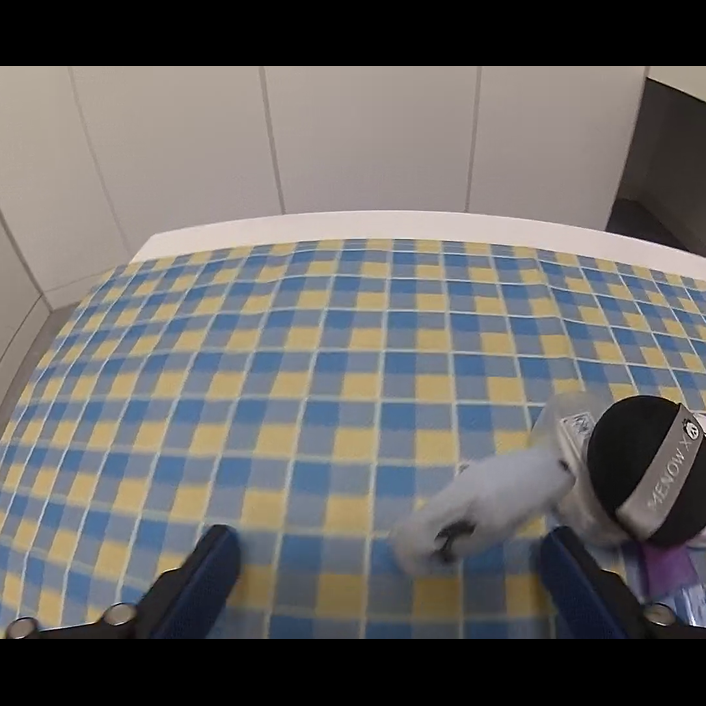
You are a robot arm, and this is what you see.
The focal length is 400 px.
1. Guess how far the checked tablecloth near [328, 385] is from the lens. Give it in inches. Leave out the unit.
6.3
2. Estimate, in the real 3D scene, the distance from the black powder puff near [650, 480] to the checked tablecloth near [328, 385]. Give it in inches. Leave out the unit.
4.8
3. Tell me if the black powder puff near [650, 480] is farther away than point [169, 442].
No
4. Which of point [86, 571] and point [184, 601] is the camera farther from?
point [86, 571]
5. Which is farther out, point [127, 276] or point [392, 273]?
point [127, 276]
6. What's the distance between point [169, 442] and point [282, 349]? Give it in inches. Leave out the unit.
2.5
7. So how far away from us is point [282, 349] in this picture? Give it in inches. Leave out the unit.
7.0
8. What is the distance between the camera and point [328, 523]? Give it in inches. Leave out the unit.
4.7
